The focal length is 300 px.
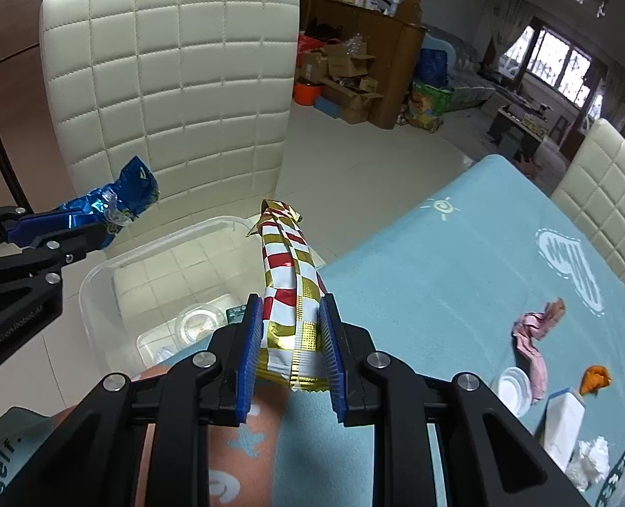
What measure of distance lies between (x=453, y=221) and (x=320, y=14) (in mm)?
2445

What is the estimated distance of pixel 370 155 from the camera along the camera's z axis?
1.794 m

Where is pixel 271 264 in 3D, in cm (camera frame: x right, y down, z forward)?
(-2.0, 0.5, 14.9)

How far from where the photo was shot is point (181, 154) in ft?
1.394

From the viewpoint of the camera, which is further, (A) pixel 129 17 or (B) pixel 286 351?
(A) pixel 129 17

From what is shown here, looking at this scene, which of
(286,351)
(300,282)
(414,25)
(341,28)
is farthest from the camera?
(341,28)

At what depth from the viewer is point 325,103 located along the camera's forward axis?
6.694 feet

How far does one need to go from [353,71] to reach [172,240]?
198.7 cm

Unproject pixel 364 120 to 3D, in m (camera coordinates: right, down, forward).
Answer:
(0.414, -1.012, 2.105)

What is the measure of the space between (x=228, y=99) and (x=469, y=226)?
38.5cm

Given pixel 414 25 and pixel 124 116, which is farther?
pixel 414 25

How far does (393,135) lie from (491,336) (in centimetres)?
214.6

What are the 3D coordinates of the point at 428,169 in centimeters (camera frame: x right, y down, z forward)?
(79.9, -55.7, 185.5)

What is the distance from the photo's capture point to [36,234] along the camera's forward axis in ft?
0.373

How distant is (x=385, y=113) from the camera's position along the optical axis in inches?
79.75

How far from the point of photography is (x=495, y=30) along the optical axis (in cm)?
340.9

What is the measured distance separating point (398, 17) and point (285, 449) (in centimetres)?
231.3

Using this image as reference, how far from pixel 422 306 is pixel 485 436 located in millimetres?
168

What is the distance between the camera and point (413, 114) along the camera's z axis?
7.206 feet

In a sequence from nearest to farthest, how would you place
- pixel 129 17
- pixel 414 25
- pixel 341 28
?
pixel 129 17 → pixel 414 25 → pixel 341 28

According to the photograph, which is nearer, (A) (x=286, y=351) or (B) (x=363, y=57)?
(A) (x=286, y=351)

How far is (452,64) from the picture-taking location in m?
2.064

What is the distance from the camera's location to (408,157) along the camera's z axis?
188.8 cm
